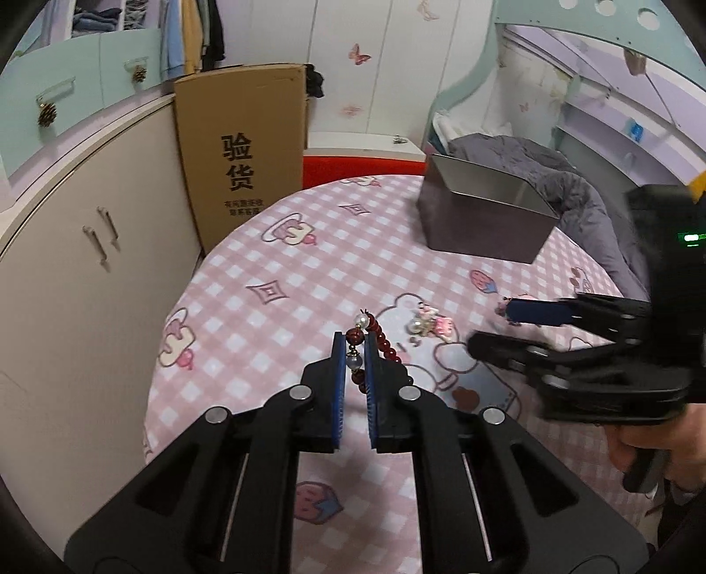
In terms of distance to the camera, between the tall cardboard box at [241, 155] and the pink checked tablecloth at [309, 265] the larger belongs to the tall cardboard box.
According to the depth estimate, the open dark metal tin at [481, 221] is 239 mm from the camera.
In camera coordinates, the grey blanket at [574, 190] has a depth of 844 mm.
